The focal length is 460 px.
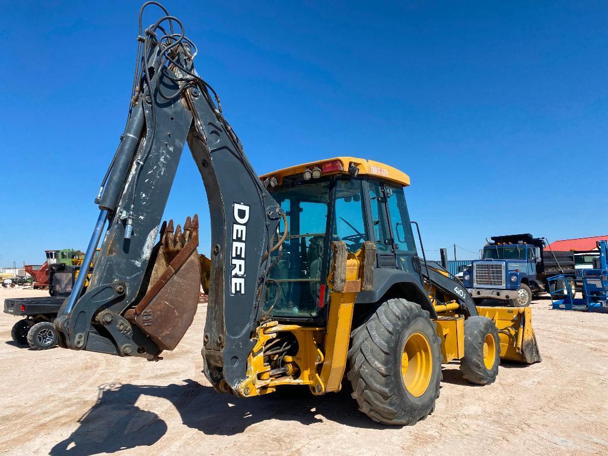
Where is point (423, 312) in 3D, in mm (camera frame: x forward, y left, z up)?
(5031, -1295, -922)

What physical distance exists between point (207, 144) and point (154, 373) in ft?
16.1

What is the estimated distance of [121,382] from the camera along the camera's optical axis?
6.96m

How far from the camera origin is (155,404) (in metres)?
5.67

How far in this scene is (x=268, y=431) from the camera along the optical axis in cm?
455

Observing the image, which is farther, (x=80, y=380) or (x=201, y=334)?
(x=201, y=334)

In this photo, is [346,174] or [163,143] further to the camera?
[346,174]

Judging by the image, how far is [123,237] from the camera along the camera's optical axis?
351 cm

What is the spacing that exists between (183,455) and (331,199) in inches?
110

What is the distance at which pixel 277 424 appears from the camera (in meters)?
4.77

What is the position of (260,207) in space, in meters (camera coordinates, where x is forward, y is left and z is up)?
(4.43, 0.41, 0.19)

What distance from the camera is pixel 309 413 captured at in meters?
5.15

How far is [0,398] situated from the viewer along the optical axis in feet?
20.4

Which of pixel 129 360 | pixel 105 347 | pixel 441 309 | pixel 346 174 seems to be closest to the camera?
pixel 105 347

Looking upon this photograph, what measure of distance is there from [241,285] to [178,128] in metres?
1.46

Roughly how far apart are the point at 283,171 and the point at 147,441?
122 inches

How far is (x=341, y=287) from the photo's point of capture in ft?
13.7

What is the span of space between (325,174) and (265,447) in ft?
8.89

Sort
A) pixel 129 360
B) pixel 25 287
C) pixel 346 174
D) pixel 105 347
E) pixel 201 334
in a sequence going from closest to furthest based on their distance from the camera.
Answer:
pixel 105 347
pixel 346 174
pixel 129 360
pixel 201 334
pixel 25 287

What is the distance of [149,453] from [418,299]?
10.6 feet

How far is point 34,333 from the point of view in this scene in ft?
33.5

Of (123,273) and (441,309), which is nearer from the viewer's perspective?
(123,273)

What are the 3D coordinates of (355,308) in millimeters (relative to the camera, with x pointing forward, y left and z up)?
(5016, -553, -874)
